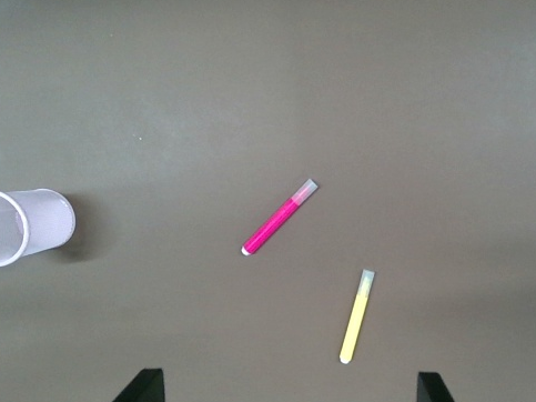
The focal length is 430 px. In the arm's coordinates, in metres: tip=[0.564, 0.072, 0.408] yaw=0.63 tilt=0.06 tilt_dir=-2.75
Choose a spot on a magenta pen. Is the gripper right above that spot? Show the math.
Magenta pen: pixel (294, 201)
Where the gripper would land: (330, 237)
Error right in the image: about -0.047 m
Error up in the image: about 0.049 m
Image right, in the arm's axes = (cos(yaw), sin(yaw)) = (cos(0.63), sin(0.63)) = (0.808, 0.589)
Image up, in the arm's axes = (-sin(yaw), cos(yaw)) = (-0.589, 0.808)
Move = error right * image right + error up * image up = -0.047 * (0.808, 0.589) + 0.049 * (-0.589, 0.808) = (-0.067, 0.012) m
Goal = tip + move = (0.564, 0.072) + (-0.067, 0.012) = (0.497, 0.084) m
Length of the move = sqrt((-0.067)^2 + 0.012^2) = 0.068 m
Lined up (within 0.02 m)? 0.068 >= 0.02, so no
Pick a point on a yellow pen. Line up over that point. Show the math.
Yellow pen: pixel (366, 281)
Where the gripper would land: (330, 237)
Error right in the image: about 0.047 m
Error up in the image: about -0.059 m
Image right, in the arm's axes = (cos(yaw), sin(yaw)) = (cos(0.63), sin(0.63)) = (0.808, 0.589)
Image up, in the arm's axes = (-sin(yaw), cos(yaw)) = (-0.589, 0.808)
Move = error right * image right + error up * image up = 0.047 * (0.808, 0.589) + (-0.059) * (-0.589, 0.808) = (0.073, -0.020) m
Goal = tip + move = (0.564, 0.072) + (0.073, -0.020) = (0.637, 0.052) m
Length of the move = sqrt(0.073^2 + (-0.020)^2) = 0.076 m
Already lined up (within 0.02 m)? 0.076 >= 0.02, so no
